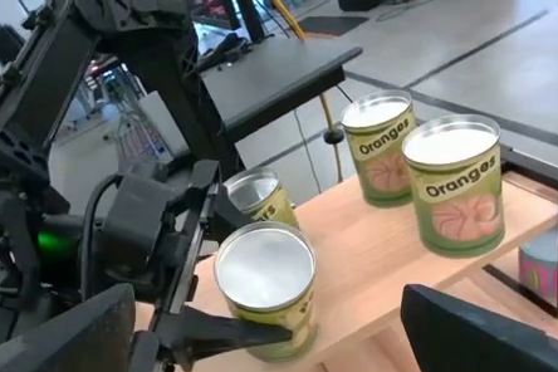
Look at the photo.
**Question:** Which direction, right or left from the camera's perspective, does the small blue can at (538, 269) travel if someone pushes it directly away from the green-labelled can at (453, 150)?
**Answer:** right

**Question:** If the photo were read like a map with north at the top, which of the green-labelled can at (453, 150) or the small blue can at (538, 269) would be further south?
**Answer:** the small blue can

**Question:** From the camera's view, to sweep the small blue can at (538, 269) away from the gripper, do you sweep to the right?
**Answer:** yes

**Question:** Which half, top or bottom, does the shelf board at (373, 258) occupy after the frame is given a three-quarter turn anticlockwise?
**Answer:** bottom

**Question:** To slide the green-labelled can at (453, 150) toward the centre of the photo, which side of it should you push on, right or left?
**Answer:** right

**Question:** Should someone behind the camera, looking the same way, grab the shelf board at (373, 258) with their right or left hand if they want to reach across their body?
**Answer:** left

